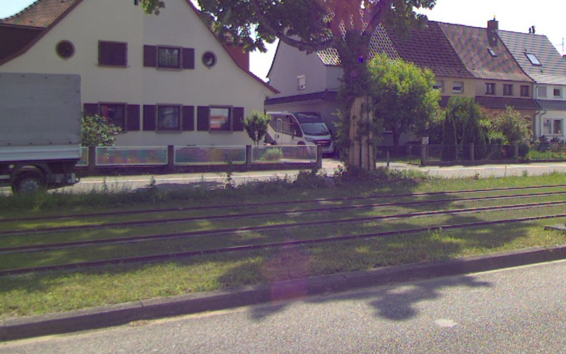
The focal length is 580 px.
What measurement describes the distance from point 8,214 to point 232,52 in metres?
20.2

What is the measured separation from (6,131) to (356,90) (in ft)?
30.5

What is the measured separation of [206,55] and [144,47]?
13.0 ft

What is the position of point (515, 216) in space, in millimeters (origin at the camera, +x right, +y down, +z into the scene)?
(4042, 669, 9861)

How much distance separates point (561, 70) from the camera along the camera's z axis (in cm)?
4794

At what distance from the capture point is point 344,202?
12104mm

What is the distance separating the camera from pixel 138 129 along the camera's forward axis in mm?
28413

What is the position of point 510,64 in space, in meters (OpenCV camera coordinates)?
(18.70, -8.86, 45.79)

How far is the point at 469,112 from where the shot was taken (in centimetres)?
2984

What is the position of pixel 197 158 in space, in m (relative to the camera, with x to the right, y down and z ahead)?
(-3.32, -0.73, 23.60)

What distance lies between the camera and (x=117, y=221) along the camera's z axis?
1018 cm

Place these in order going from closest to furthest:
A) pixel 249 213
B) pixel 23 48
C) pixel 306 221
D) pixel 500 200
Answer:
pixel 306 221 → pixel 249 213 → pixel 500 200 → pixel 23 48

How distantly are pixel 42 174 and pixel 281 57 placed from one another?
30.1 meters

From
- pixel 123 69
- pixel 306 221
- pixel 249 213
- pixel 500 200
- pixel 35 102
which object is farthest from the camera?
pixel 123 69

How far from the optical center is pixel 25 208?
460 inches

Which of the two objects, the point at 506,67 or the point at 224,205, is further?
the point at 506,67

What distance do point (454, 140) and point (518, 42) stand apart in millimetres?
24534

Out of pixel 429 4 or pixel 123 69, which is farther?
pixel 123 69

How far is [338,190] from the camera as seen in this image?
14266 millimetres

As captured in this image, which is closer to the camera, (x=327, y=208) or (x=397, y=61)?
(x=327, y=208)

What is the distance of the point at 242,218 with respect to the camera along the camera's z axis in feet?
33.9

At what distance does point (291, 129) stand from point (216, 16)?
17.7m

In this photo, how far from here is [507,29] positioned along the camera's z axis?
4919cm
